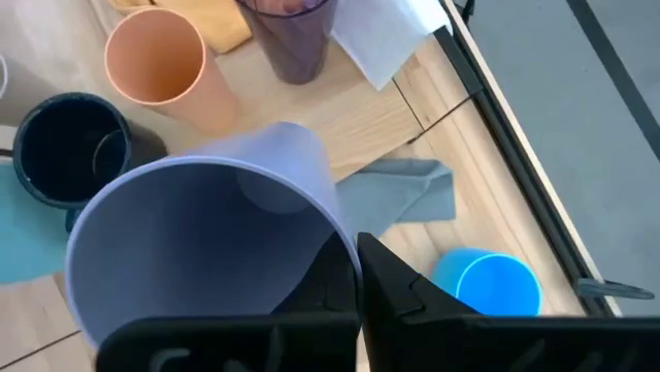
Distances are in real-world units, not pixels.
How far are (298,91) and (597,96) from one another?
144.2 cm

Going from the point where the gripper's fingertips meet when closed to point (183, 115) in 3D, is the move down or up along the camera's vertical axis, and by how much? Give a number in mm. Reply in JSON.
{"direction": "up", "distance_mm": 81}

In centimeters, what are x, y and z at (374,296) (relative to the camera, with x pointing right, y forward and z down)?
(1.1, 7.9, 2.5)

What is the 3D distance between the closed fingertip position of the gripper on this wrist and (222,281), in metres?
0.065

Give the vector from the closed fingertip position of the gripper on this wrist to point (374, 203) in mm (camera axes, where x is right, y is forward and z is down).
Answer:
(47, 302, -1)

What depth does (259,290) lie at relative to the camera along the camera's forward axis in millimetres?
139

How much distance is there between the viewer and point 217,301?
0.128m

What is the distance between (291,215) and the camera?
0.666 feet

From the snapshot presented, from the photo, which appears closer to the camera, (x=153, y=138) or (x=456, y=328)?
(x=456, y=328)

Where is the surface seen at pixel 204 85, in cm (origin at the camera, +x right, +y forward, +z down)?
(-9.6, 26.3, -8.1)

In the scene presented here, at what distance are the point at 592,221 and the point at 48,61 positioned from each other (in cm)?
163.8

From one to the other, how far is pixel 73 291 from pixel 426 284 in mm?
86

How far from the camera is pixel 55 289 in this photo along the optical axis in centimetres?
41.1

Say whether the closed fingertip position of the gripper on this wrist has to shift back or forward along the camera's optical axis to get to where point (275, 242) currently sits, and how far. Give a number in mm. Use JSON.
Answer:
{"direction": "forward", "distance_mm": 66}

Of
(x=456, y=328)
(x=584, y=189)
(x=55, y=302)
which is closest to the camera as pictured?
(x=456, y=328)

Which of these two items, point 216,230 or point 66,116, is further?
point 66,116

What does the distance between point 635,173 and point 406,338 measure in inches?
67.12

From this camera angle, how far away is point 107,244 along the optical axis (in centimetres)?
9.6

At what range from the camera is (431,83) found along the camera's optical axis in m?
0.434

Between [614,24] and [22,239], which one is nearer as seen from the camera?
[22,239]

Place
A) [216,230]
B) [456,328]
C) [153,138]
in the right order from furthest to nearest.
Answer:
[153,138], [216,230], [456,328]

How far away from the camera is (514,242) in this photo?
42.3 cm

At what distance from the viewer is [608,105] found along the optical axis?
4.271 ft

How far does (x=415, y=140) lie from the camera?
1.384 feet

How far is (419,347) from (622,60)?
1.774 meters

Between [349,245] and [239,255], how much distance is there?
0.092 meters

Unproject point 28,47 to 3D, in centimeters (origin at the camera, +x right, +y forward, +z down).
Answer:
(-38.3, 42.9, -18.1)
